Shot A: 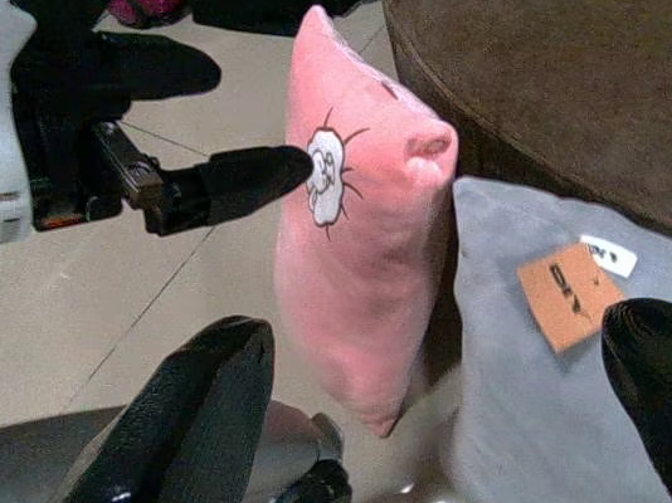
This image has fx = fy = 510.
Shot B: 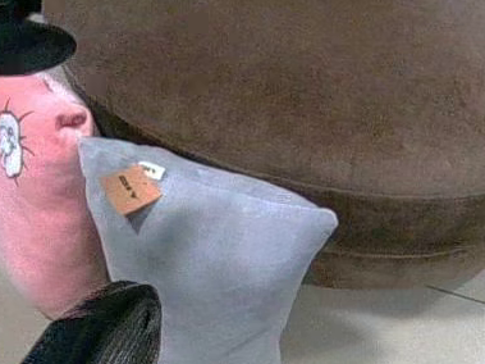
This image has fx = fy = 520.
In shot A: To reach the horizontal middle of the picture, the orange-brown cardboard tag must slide left.
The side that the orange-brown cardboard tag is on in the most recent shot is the left.
